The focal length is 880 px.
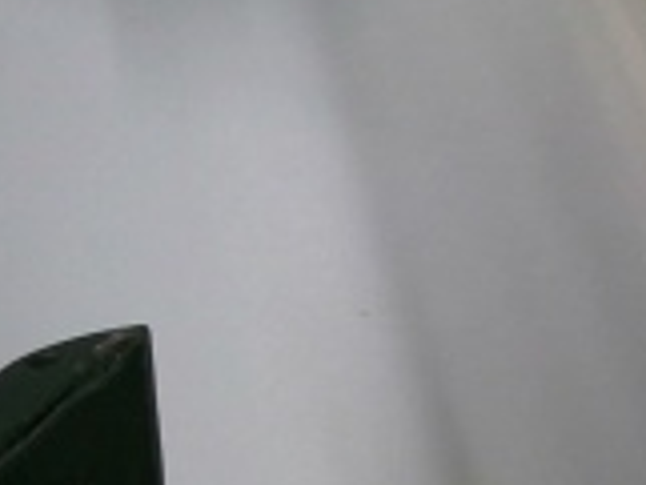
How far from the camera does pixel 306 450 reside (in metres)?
0.211

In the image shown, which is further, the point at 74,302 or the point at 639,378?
the point at 74,302

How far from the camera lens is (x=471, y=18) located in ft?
0.967

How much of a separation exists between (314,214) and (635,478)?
113 millimetres

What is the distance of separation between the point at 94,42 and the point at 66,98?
0.082ft

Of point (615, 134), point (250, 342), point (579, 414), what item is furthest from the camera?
point (615, 134)

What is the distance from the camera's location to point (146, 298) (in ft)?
0.785

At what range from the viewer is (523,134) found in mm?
264

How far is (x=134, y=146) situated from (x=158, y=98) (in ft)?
0.065

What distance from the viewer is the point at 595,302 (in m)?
0.227

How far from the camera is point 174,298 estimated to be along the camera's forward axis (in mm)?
239

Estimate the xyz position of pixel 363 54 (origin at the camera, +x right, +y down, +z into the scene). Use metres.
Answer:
(0.014, -0.061, 0.287)

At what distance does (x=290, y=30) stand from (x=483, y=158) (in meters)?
0.081

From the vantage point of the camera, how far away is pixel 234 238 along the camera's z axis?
24.8 cm

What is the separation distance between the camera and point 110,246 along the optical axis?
0.819ft

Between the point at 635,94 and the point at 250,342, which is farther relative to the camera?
the point at 635,94

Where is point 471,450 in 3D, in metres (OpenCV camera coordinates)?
(0.036, 0.050, 0.206)

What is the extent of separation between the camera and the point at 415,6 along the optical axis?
0.300m

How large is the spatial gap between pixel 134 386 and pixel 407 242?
0.159m

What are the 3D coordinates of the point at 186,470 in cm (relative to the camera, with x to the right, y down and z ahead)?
(-3.1, 5.3, 21.0)

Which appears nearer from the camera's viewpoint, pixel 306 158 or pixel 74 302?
pixel 74 302

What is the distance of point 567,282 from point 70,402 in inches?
6.90

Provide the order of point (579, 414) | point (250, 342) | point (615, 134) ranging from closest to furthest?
1. point (579, 414)
2. point (250, 342)
3. point (615, 134)
